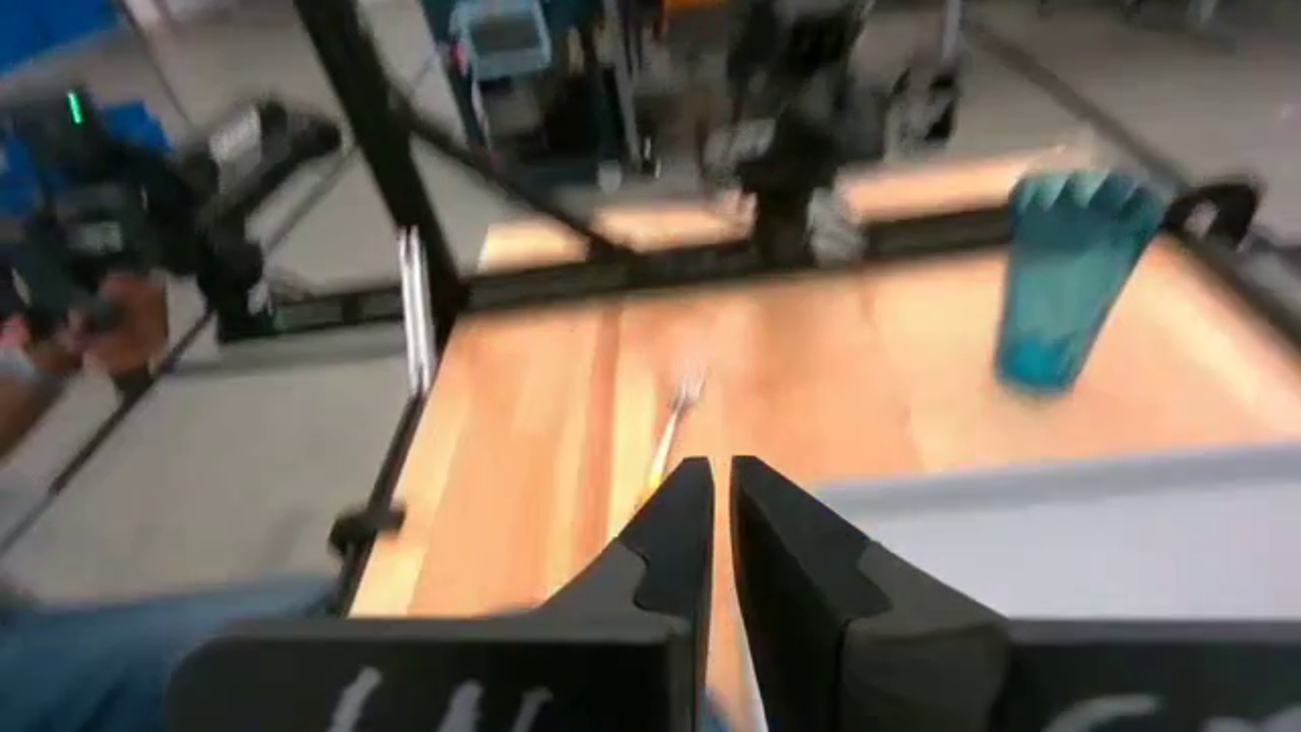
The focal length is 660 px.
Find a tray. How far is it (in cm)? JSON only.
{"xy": [1058, 529], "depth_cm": 41.7}
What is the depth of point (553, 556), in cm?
46.4
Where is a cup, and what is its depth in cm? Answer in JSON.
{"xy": [1068, 275], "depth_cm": 44.5}
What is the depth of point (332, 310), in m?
0.734
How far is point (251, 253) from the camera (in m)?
0.687
